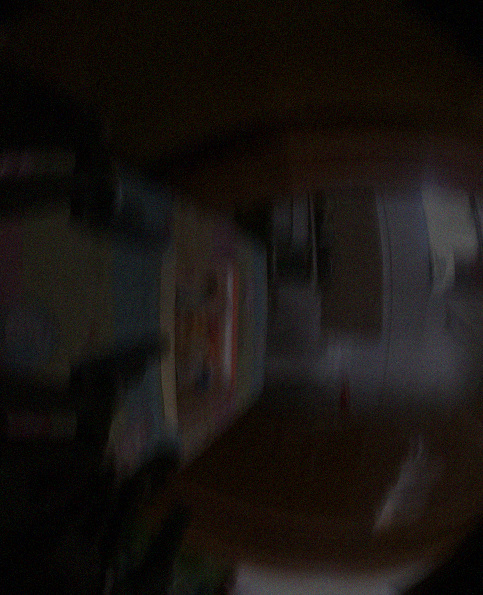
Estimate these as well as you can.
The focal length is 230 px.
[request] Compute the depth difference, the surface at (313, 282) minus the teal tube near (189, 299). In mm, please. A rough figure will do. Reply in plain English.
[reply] About 1279mm further away.
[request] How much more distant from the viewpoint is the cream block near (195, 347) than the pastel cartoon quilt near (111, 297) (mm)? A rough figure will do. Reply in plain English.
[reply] Roughly 162mm farther from the camera.
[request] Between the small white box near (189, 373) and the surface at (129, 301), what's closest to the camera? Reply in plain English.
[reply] The nearer one is the surface at (129, 301).
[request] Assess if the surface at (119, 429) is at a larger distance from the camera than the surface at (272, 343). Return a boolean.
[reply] False
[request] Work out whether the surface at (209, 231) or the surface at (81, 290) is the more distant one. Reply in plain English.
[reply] The surface at (209, 231) is farther.
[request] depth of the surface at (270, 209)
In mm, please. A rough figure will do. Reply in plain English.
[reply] The camera is 2119mm from the surface at (270, 209).
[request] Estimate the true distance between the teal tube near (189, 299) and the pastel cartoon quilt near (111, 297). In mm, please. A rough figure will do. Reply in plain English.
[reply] I get 156mm.
